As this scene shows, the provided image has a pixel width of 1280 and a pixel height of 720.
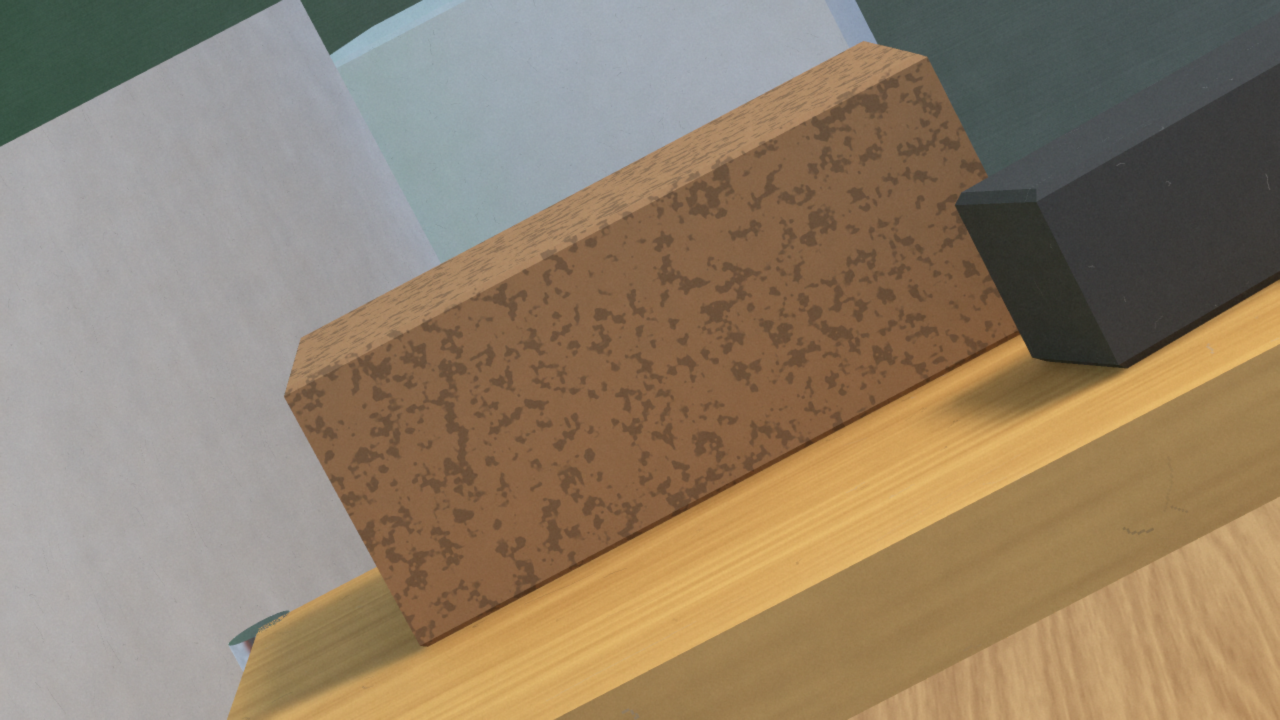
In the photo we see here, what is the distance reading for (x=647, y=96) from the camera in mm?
2241

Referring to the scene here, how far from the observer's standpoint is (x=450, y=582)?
1.470 ft

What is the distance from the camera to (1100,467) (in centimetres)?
37.5

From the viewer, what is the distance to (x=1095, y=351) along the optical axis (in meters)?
0.40

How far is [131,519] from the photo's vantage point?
52.28 inches

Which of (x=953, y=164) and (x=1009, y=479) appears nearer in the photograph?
(x=1009, y=479)

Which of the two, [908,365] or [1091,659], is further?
[1091,659]

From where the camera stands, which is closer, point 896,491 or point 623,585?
point 896,491

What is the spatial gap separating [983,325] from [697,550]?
5.5cm

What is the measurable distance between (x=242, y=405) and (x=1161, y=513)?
1213mm

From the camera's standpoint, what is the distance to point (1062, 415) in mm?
393

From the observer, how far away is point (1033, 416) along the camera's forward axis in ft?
1.31

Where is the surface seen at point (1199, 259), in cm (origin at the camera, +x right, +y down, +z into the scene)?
(6.7, -1.2, 40.0)

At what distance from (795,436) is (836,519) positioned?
0.160 ft

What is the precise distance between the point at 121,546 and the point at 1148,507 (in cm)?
96.2

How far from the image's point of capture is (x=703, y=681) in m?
0.38

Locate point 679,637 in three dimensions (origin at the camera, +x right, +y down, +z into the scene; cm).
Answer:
(0.5, 3.2, 38.4)
